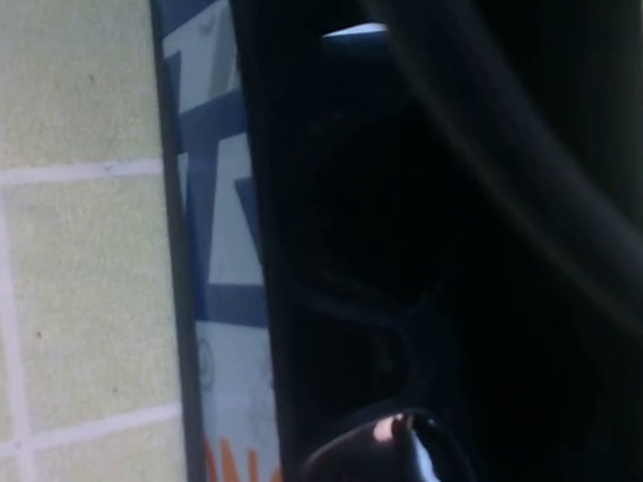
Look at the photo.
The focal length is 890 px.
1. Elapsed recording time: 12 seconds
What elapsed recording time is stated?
12 seconds
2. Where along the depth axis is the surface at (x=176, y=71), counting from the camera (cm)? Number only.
17.3
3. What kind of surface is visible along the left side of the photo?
A pale, tile-patterned surface
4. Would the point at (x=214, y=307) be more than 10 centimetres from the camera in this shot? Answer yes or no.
Yes
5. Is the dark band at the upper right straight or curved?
Curved
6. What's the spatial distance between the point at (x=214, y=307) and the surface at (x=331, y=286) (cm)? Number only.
2.3
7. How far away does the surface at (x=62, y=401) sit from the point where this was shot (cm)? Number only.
16.8
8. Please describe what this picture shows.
The picture shows a close view of a dark, glossy area with a curved dark band across it, beside a blue-and-white patterned strip with orange marks and a pale yellowish-green surface divided by light lines.
